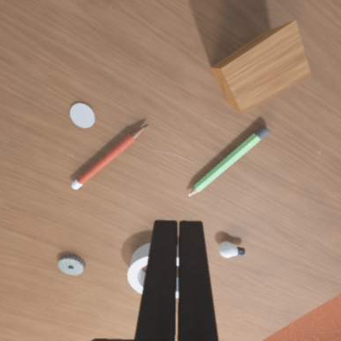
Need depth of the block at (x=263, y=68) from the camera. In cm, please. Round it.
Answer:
13cm
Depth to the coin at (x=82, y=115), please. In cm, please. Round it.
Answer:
21cm
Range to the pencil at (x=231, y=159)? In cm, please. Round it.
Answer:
21cm
